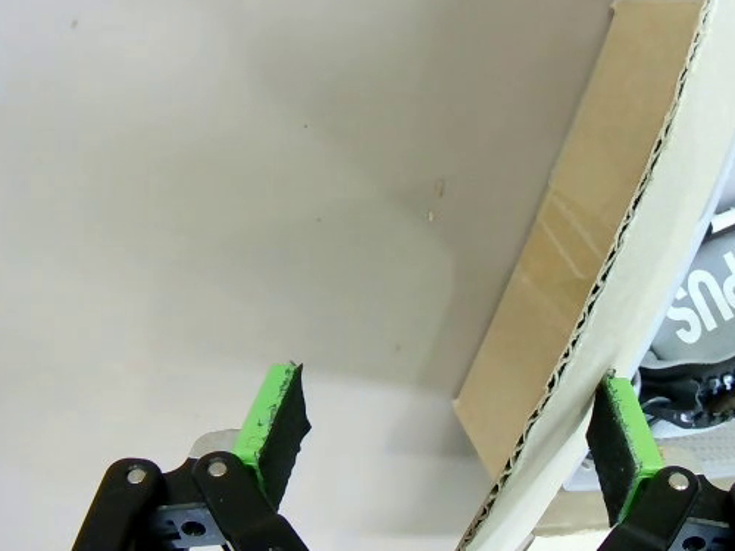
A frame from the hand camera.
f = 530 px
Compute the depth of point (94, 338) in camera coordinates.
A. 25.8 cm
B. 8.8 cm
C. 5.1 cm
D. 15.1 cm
A
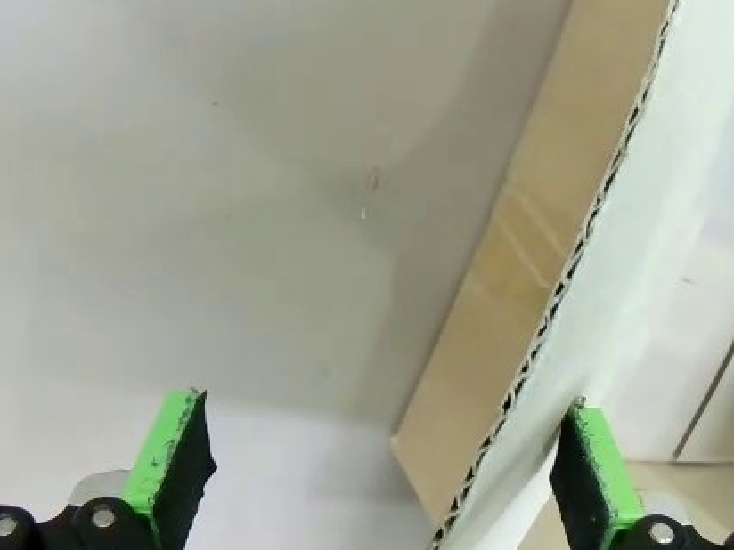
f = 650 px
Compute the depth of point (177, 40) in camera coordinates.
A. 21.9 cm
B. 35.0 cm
A
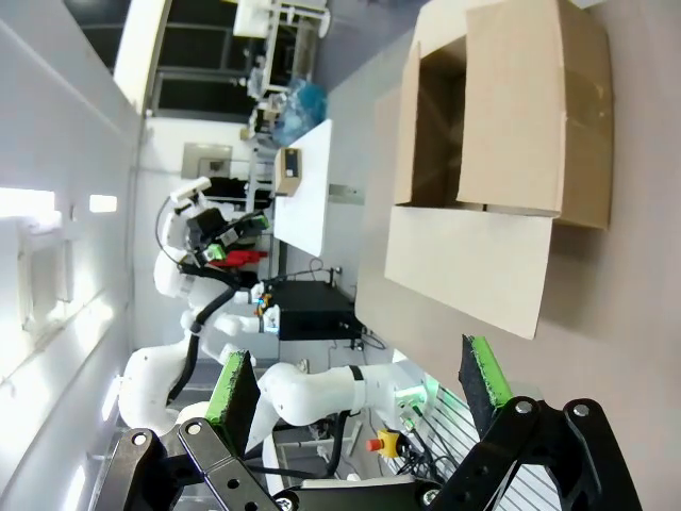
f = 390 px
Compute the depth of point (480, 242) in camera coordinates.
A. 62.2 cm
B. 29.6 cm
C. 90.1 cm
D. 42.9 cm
D
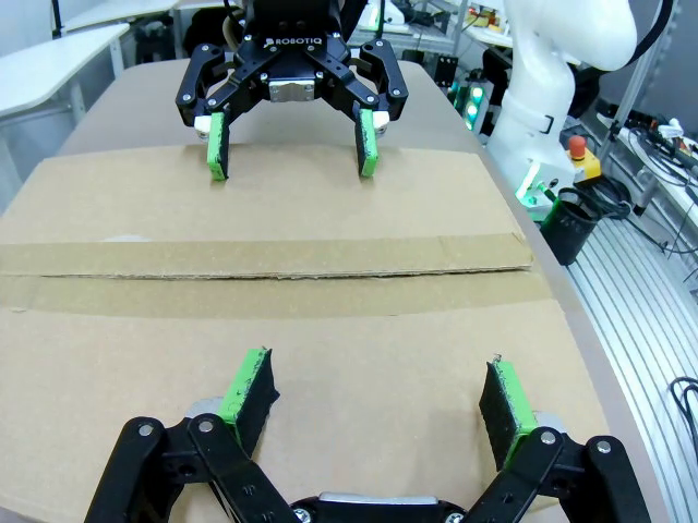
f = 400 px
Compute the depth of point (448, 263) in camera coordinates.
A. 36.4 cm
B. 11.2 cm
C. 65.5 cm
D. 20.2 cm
D
